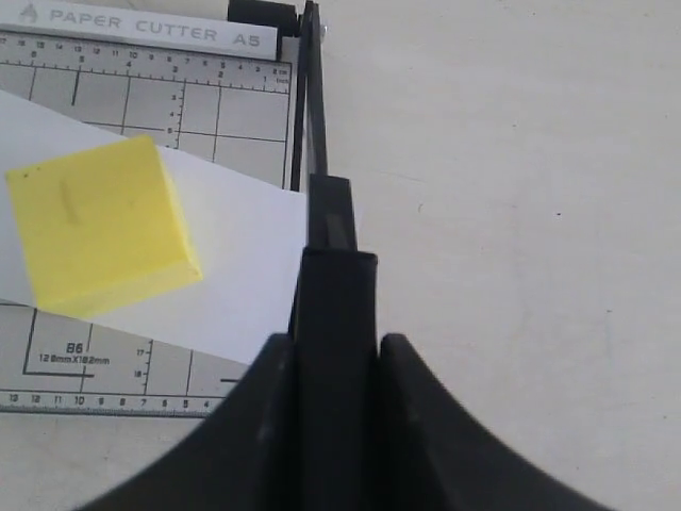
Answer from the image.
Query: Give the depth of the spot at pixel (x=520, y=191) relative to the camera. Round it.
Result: Around 34 centimeters.
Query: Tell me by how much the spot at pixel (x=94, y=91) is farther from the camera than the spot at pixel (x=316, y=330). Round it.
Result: The spot at pixel (x=94, y=91) sits 19 centimeters further back.
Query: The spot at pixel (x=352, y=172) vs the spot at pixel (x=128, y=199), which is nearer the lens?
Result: Closer: the spot at pixel (x=128, y=199)
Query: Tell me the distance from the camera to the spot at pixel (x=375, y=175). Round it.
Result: I'd say 34 centimeters.
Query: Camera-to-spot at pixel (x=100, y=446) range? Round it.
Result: 28 centimeters from the camera.
